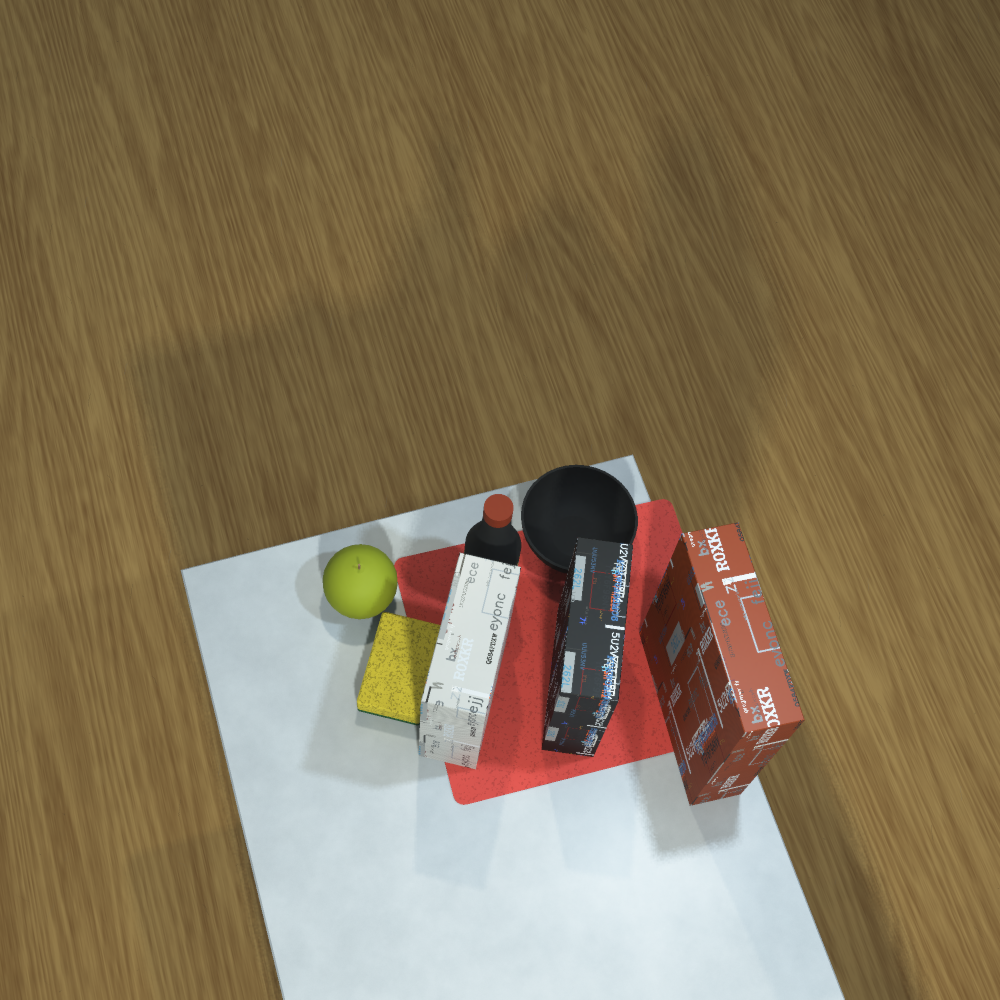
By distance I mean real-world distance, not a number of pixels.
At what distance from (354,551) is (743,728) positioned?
496 mm

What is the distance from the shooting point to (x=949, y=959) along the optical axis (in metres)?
2.11

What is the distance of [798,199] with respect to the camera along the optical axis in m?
2.68

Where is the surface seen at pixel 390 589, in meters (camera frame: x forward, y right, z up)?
(1.602, -0.121, -0.099)

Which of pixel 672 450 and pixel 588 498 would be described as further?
pixel 672 450

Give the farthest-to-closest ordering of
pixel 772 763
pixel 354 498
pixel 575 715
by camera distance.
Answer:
pixel 354 498
pixel 772 763
pixel 575 715

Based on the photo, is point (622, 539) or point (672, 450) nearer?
point (622, 539)

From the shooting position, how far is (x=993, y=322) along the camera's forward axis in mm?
2594

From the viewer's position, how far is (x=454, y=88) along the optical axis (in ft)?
9.01

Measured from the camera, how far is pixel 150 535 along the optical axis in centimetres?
231.8

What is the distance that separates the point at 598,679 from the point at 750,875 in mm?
313

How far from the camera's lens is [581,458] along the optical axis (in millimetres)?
2425

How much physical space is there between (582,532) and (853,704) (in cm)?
78.1

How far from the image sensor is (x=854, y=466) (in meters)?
2.45

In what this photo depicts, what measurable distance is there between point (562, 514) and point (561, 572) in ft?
0.24

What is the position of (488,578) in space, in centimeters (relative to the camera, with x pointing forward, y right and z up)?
(146.0, -1.2, -7.9)

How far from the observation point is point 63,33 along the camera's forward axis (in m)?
2.74
